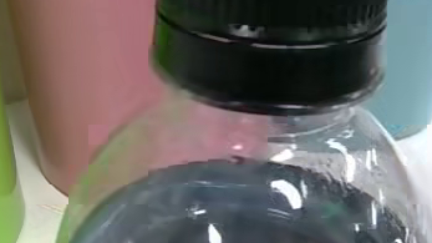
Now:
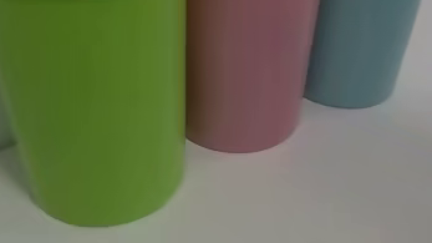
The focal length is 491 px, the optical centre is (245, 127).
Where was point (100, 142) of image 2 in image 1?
out of view
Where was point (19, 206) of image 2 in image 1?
out of view
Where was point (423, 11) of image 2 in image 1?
out of view
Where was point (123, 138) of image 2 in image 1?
out of view
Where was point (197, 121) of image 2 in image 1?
[58, 147]
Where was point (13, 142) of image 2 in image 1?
out of view
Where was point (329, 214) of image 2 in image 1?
out of view
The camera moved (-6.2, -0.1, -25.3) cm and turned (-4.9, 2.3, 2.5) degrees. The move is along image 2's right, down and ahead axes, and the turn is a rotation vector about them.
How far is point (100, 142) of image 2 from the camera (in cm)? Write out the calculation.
Match in image 1: out of view, so can't triangulate
Depth by eye ≈ 37.8 cm
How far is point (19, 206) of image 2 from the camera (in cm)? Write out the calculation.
Match in image 1: out of view, so can't triangulate
Depth by eye ≈ 45.2 cm
